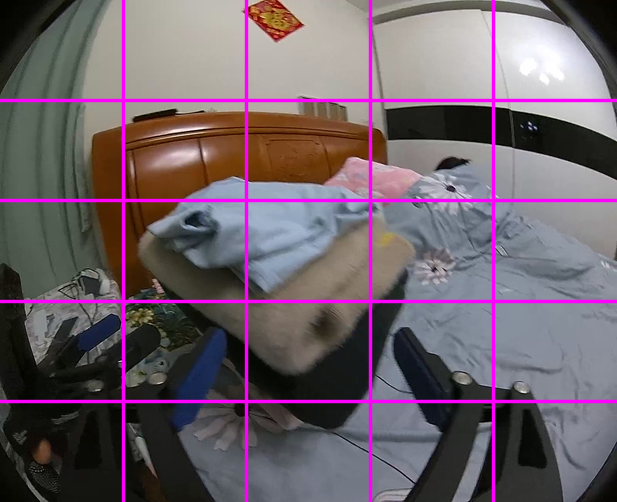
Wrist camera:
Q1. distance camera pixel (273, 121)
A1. 89.9cm

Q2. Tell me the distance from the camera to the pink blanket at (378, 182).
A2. 65.0cm

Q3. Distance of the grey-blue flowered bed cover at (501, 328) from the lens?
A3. 35.1cm

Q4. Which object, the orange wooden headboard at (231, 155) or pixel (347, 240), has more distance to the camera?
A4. the orange wooden headboard at (231, 155)

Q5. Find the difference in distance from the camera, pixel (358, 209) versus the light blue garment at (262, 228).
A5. 4.2cm

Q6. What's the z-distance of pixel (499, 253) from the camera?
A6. 58.0cm

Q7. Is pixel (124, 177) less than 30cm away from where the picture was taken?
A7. no

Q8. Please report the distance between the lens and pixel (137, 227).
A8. 62.3cm

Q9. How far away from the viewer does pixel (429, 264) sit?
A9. 56.9cm

